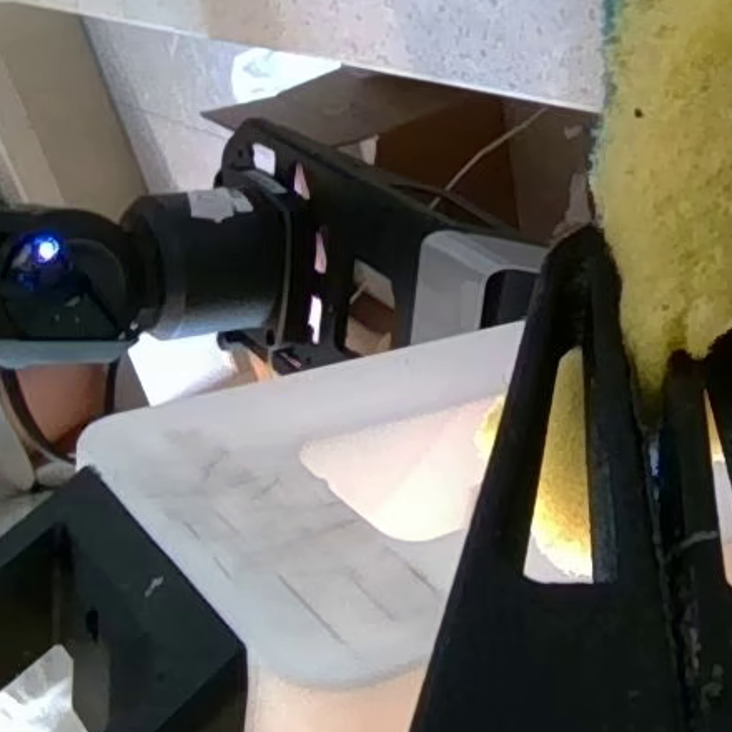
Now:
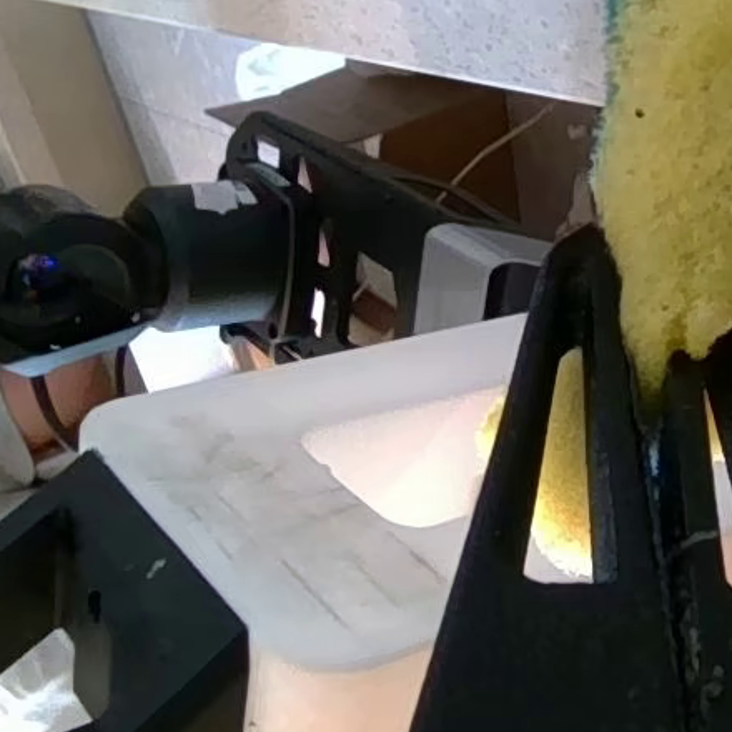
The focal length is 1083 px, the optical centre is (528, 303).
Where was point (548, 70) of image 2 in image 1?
[542, 76]
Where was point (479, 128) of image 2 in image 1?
[474, 134]
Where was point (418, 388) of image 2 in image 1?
[415, 399]
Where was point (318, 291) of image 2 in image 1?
[315, 298]
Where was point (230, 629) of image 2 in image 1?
[228, 647]
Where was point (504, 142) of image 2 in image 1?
[498, 145]
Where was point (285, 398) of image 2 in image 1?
[282, 411]
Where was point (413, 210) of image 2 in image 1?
[408, 217]
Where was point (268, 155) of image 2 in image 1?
[264, 161]
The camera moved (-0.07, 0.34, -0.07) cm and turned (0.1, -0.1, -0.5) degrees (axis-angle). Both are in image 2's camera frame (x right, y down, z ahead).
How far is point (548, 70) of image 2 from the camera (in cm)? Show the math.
In image 1: (542, 76)
Lens distortion: small
Without the rotation = (542, 76) rotated by (-0.1, 0.1, 0.5) degrees = (546, 78)
Parallax in y = 78 - 70 = 8 px, too small to triangulate
Estimated depth: about 40.1 cm
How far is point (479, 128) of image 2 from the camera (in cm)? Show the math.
In image 1: (474, 134)
Lens distortion: small
Without the rotation = (474, 134) rotated by (-0.1, 0.1, 0.5) degrees = (477, 135)
Parallax in y = 135 - 128 = 7 px, too small to triangulate
Estimated depth: about 167.0 cm
